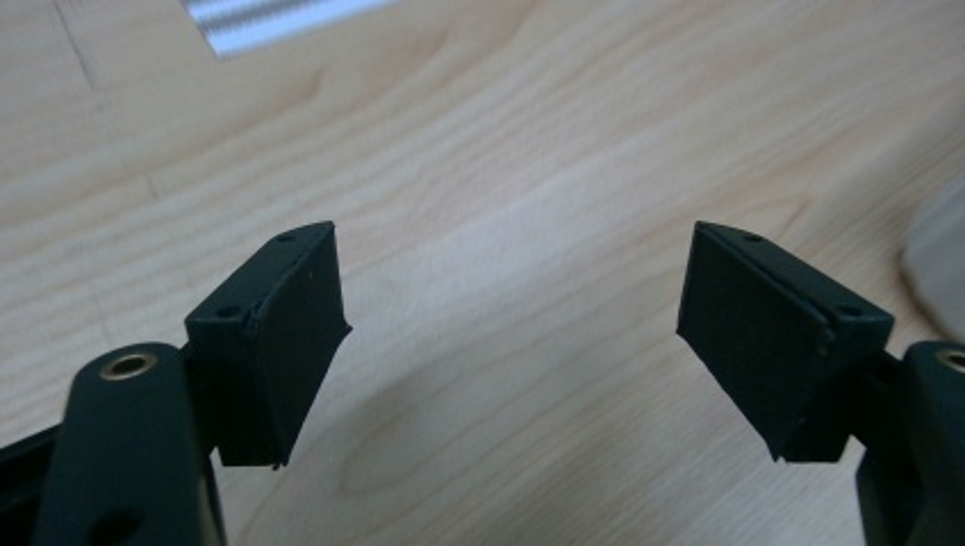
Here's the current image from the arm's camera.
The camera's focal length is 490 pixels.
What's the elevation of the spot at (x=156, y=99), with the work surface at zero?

0 mm

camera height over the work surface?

113 mm

